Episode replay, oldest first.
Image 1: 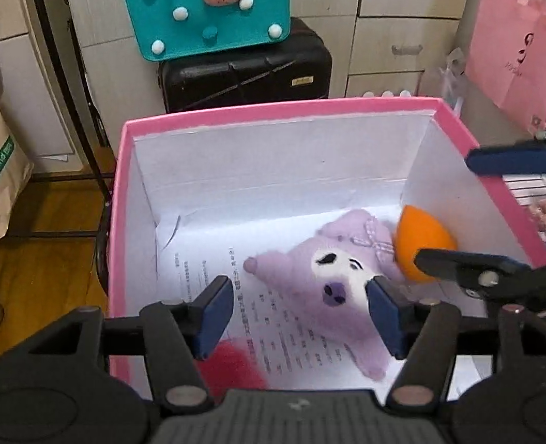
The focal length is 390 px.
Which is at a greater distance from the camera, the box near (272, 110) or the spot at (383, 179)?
The farther one is the spot at (383, 179).
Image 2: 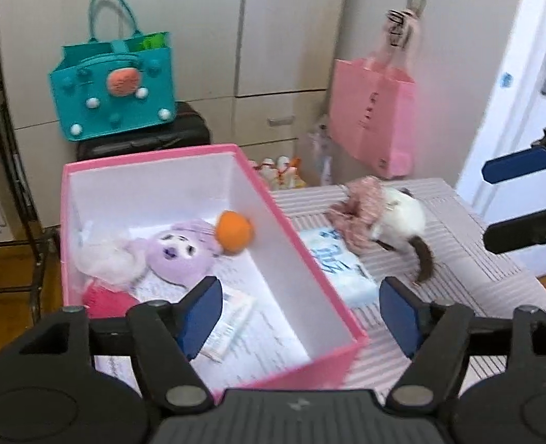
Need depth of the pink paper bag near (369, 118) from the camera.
Close to 1013mm.
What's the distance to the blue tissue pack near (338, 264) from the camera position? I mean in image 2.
It's 459mm away.
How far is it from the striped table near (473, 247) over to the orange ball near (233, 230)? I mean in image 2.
Straight line: 366mm.
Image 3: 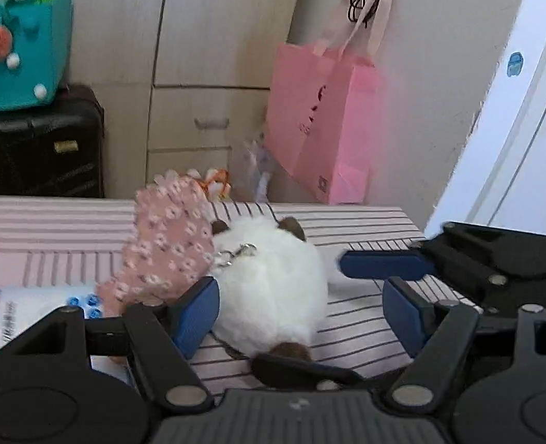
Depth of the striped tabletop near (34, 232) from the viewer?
Estimated at 248mm.
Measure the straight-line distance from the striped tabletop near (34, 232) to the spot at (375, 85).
My estimate is 567mm.
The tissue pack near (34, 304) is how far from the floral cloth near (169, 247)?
approx 99mm
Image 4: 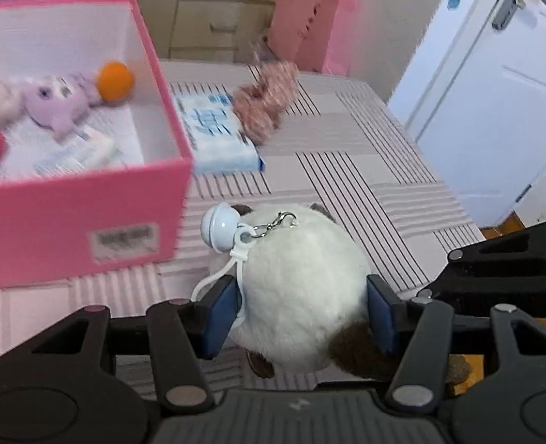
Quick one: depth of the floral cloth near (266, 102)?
Roughly 397mm from the viewpoint.
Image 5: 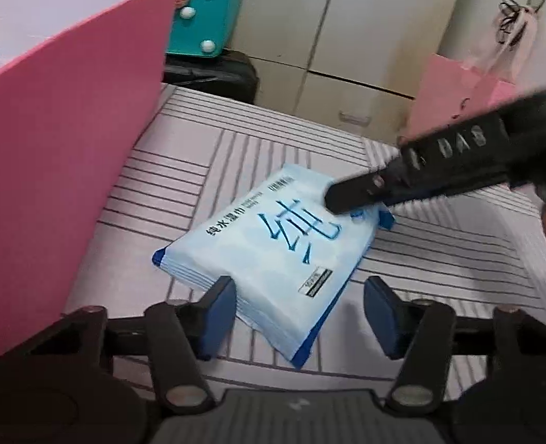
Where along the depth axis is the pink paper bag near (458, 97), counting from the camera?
Looks like 729mm.
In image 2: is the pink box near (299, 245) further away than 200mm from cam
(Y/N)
Y
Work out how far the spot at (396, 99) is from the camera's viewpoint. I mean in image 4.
It's 818mm away.
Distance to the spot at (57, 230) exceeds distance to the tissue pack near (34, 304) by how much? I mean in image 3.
Depth difference is 71mm.
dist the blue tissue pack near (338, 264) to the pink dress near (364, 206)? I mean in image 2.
It's about 76mm.
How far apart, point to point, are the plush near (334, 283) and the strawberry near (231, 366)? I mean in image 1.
They're about 84mm apart.
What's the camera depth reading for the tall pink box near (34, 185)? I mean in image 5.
The tall pink box near (34, 185) sits about 101mm away.
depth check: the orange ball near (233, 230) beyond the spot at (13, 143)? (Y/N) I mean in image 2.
N
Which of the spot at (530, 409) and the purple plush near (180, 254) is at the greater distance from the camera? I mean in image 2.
Farther: the purple plush near (180, 254)
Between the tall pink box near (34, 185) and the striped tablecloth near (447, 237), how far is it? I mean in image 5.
Estimated: 268mm.
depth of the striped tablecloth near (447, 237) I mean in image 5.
It's about 272mm away.
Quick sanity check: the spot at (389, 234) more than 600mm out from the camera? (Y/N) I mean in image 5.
N
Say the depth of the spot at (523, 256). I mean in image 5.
Roughly 281mm from the viewpoint.
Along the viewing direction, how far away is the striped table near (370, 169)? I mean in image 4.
Looks like 472mm.
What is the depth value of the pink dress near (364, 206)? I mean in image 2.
Somewhere near 458mm.
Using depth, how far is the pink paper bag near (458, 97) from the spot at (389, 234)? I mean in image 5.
About 634mm.
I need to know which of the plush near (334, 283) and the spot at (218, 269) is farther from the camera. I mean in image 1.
That's the spot at (218, 269).
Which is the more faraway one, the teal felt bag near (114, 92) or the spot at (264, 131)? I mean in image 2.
The spot at (264, 131), by depth.
